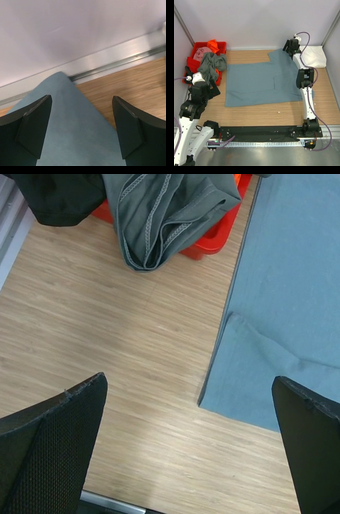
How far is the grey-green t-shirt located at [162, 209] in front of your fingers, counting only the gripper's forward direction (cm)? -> Close to 18.9 cm.
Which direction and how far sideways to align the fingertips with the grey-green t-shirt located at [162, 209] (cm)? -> Best guess: 2.9 cm to the left.
